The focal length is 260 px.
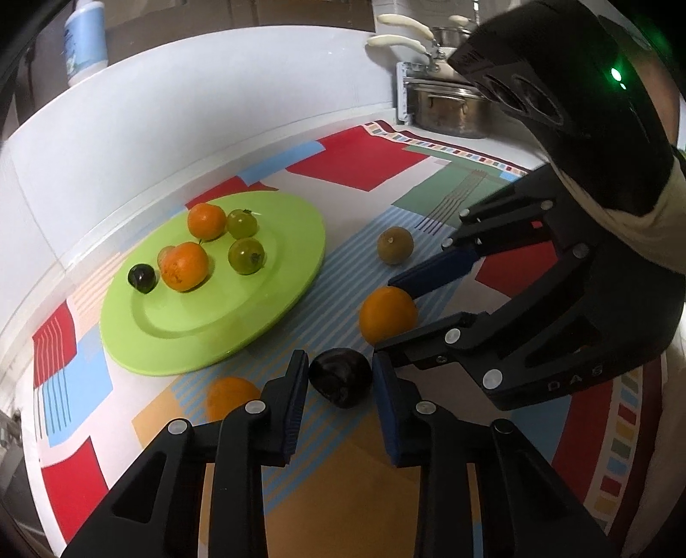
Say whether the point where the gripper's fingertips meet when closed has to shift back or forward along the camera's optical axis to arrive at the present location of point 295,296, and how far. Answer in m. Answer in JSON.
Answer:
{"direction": "forward", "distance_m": 0.024}

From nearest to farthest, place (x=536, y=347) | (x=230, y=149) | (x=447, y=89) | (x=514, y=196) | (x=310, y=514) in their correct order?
(x=536, y=347)
(x=310, y=514)
(x=514, y=196)
(x=230, y=149)
(x=447, y=89)

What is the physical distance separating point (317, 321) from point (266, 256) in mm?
79

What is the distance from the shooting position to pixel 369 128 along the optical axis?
1.486 feet

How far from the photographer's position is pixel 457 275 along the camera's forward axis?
0.454ft

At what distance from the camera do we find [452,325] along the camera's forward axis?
0.098m

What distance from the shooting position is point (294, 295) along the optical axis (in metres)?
0.156

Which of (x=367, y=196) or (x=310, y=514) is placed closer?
(x=310, y=514)

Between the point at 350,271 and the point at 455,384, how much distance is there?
0.108 metres

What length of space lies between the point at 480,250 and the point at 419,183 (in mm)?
198

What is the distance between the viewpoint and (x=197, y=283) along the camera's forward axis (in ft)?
0.601

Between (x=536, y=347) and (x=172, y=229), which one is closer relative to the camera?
(x=536, y=347)

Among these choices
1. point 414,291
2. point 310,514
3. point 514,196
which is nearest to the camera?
point 310,514

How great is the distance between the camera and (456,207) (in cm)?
24.8

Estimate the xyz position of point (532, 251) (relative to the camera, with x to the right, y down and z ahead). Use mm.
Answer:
(176, -37, 193)

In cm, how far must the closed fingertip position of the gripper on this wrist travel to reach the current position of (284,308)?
4.5

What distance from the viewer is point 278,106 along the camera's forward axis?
331 mm

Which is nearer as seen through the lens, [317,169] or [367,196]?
[367,196]

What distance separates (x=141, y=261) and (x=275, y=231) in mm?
148

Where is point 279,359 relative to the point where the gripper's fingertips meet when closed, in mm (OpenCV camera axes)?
(-35, 5, 18)

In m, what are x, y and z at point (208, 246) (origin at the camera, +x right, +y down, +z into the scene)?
(-0.127, -0.044, 0.229)

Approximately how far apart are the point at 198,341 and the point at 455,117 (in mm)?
595

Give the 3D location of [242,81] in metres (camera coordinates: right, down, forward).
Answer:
(-0.138, -0.297, 0.266)

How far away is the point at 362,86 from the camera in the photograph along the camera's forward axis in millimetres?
427

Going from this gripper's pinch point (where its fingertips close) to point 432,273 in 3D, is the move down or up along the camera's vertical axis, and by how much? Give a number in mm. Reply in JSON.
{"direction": "up", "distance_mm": 45}

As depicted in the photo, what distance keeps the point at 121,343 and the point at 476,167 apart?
47.4 cm

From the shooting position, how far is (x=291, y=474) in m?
0.102
